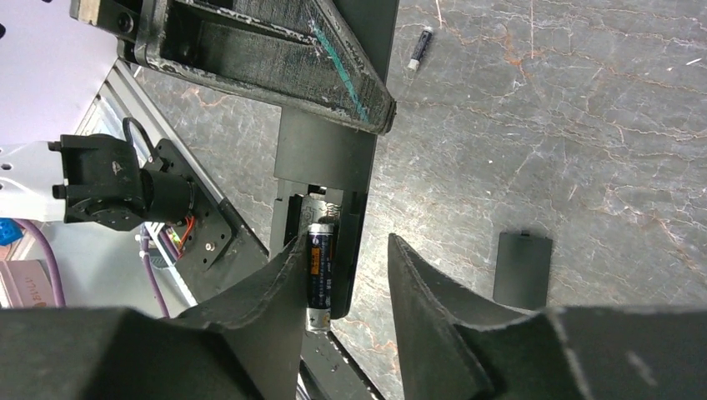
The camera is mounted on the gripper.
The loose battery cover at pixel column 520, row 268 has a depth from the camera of 280 millimeters.
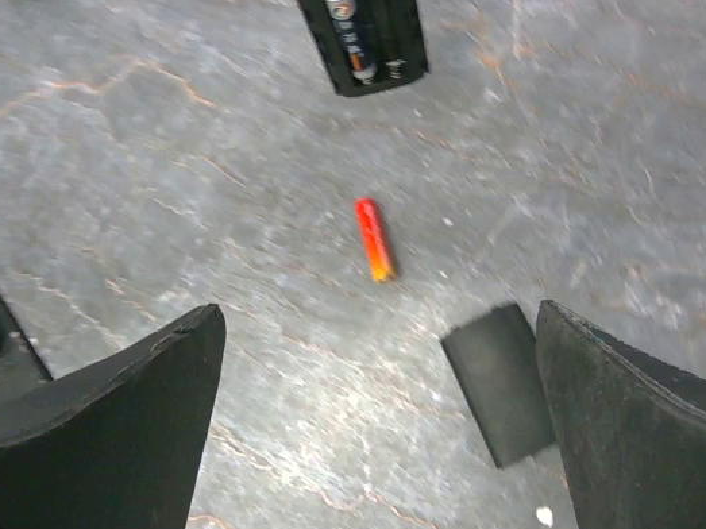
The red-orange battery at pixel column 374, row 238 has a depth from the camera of 289 millimeters.
